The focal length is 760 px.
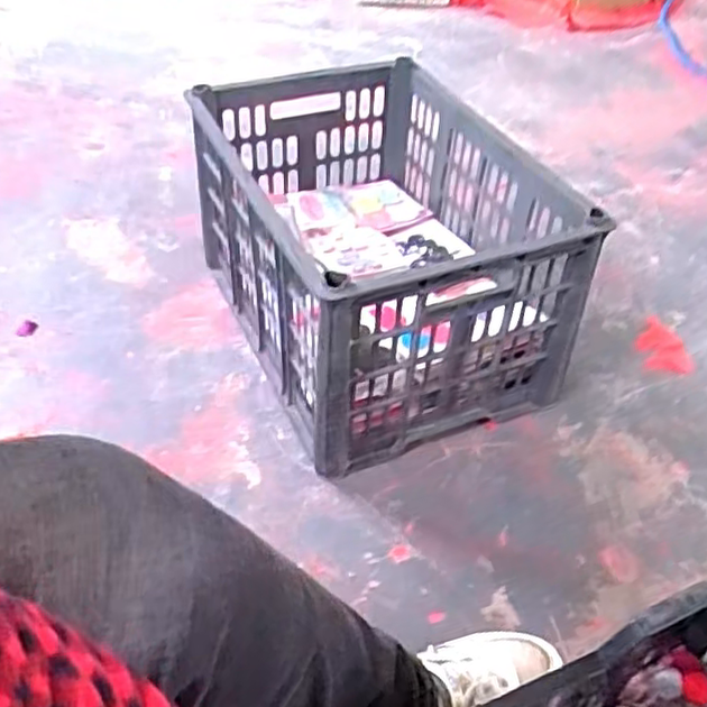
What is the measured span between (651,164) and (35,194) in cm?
114.6

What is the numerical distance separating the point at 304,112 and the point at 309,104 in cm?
1.3

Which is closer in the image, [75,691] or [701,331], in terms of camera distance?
[75,691]

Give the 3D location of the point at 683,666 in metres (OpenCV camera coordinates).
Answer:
(0.229, 0.216, 0.525)

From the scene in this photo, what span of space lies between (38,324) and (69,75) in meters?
0.85

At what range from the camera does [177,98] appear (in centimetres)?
154.9

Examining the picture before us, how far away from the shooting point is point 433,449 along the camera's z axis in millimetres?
911

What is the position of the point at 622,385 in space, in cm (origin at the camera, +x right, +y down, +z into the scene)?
(35.5, 4.2, 100.1)

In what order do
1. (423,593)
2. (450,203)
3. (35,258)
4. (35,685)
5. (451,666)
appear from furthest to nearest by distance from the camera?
(35,258), (450,203), (423,593), (451,666), (35,685)

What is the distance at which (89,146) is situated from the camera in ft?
4.74

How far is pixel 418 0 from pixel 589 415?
1369 mm

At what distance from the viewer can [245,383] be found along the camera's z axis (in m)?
0.99

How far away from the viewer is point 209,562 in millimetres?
355

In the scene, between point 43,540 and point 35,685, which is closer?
point 35,685

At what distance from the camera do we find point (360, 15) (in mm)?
1890

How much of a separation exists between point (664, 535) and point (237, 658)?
1.982ft

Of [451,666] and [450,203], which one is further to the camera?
[450,203]

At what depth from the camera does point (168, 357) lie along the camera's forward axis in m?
1.02

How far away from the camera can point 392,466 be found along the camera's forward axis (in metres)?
0.89

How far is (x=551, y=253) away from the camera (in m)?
0.78

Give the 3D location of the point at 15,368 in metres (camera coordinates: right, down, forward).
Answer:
(-0.443, 0.020, 0.992)

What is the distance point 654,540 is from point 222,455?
1.622 ft

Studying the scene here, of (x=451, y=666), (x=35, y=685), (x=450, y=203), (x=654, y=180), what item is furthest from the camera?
(x=654, y=180)
